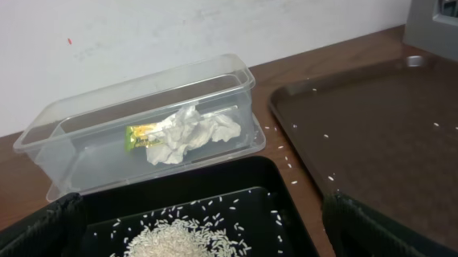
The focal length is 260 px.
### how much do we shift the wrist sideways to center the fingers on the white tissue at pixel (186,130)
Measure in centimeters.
left 2.3 centimeters

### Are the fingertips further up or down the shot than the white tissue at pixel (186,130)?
down

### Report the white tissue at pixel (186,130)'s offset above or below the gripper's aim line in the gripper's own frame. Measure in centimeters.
down 10.3 centimeters

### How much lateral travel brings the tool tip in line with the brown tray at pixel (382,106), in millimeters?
right 262 millimeters

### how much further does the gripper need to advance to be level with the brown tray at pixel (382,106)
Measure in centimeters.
about 27.5 centimeters

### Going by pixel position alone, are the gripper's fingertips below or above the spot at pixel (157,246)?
above

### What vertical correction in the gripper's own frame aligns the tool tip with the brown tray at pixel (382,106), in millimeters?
down 85 millimeters

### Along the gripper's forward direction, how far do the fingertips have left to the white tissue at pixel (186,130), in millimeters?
about 235 millimeters

